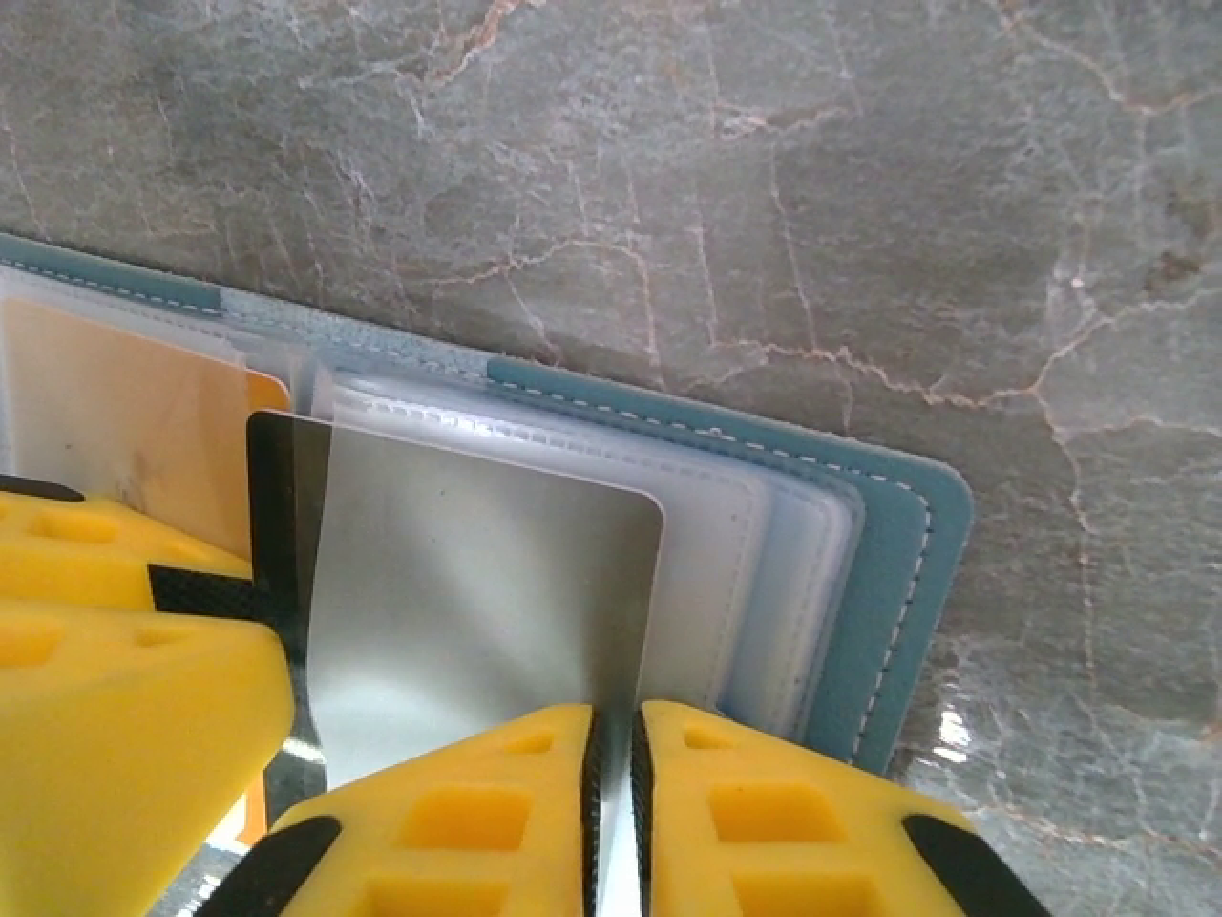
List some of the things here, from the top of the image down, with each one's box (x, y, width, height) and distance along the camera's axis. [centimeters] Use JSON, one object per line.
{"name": "blue card holder", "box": [0, 237, 972, 535], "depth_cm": 8.2}
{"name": "orange card", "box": [0, 298, 290, 260], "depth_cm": 10.9}

